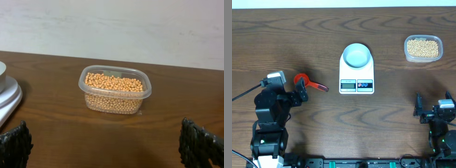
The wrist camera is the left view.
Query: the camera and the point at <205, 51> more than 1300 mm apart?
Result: Nope
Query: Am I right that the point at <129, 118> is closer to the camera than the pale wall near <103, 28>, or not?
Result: Yep
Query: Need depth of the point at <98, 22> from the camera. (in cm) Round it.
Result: 54
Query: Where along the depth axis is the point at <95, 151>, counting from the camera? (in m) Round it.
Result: 0.26
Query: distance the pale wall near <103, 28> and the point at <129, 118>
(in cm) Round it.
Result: 36
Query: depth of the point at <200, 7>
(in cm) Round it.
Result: 54
